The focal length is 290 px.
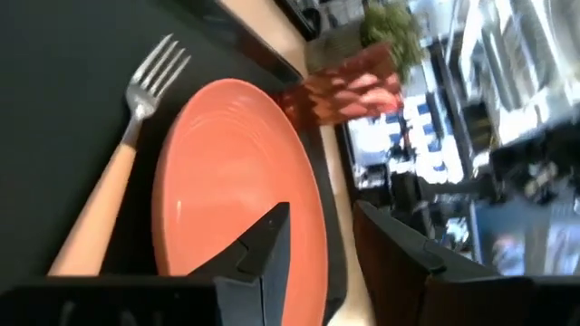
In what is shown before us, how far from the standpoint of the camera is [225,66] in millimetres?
311

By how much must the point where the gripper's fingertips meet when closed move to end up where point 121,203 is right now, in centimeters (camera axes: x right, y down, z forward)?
(-11.2, 0.3, 6.4)

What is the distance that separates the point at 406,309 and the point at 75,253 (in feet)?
0.491

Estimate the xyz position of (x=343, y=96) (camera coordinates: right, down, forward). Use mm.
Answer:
(62, -86, 361)

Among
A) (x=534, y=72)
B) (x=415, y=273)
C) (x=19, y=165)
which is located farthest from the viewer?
(x=534, y=72)

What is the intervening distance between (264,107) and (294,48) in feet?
0.979

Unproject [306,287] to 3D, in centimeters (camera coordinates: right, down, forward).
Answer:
(1.6, 13.4, 32.4)

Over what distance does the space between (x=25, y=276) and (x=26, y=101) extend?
81 mm

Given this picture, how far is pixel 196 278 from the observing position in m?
0.036

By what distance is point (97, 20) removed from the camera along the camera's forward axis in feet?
0.599

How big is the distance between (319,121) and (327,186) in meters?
0.143

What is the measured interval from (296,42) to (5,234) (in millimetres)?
539

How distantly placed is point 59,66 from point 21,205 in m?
0.076

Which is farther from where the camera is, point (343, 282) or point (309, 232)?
point (343, 282)

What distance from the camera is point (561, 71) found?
11.401ft

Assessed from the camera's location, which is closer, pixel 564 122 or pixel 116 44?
pixel 116 44

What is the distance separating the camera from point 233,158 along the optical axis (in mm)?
279

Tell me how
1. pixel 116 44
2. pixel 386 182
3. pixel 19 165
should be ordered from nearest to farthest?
pixel 19 165
pixel 116 44
pixel 386 182

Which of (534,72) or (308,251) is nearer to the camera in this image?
(308,251)

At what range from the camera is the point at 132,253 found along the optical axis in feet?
0.570

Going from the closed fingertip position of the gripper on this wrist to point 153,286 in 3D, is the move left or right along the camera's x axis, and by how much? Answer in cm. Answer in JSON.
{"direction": "left", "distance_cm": 2.7}

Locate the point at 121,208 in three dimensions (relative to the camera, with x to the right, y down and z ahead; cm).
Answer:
(-10.1, 2.5, 17.3)

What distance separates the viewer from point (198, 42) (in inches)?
10.90

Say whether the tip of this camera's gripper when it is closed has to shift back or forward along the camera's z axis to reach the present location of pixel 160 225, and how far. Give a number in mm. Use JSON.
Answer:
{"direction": "forward", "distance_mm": 47}

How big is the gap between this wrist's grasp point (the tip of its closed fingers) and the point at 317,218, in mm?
265

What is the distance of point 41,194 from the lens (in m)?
0.137

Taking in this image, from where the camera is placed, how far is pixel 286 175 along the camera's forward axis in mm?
365
